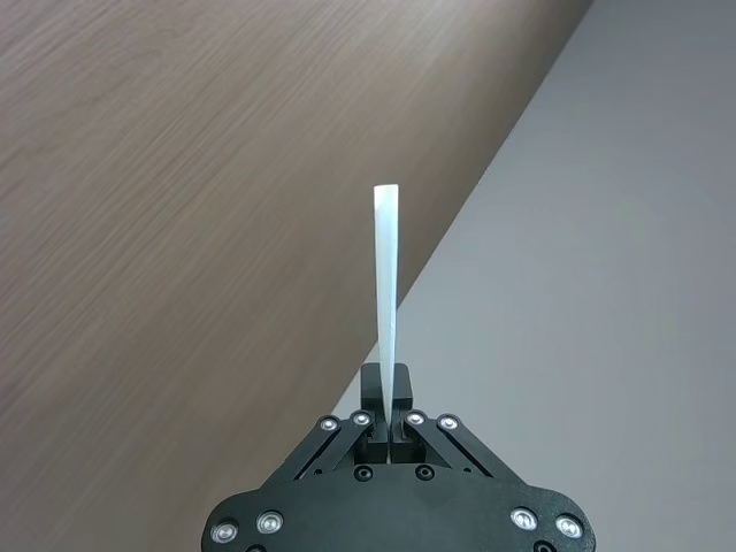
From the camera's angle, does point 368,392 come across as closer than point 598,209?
Yes

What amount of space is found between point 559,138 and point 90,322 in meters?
0.95

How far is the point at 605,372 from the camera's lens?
743 mm

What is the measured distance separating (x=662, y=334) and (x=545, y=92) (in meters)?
0.59

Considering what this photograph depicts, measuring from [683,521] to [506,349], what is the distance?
1.116ft

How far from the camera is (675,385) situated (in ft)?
2.32

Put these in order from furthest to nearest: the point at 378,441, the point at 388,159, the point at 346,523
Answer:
the point at 388,159
the point at 378,441
the point at 346,523

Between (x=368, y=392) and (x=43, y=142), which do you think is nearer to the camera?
(x=368, y=392)

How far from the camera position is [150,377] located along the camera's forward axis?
0.37 metres

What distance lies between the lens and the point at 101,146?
0.26 metres

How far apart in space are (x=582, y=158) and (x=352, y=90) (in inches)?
26.46

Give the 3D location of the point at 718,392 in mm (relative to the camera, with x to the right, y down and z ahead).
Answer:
(541, 176, 690)

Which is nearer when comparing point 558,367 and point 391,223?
point 391,223

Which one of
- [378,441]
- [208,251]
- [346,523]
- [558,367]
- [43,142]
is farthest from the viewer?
[558,367]

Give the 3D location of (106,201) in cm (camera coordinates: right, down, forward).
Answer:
(-15.8, -4.7, 27.3)

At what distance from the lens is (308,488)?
12.6 centimetres

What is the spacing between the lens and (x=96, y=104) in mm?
244

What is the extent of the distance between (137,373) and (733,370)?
0.83m

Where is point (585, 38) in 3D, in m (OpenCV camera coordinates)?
(0.521, -0.570, 1.065)

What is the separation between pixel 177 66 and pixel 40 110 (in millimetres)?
84

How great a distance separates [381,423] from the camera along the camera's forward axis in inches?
6.27

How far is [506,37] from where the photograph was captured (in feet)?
2.40

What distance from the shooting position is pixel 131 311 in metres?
0.33
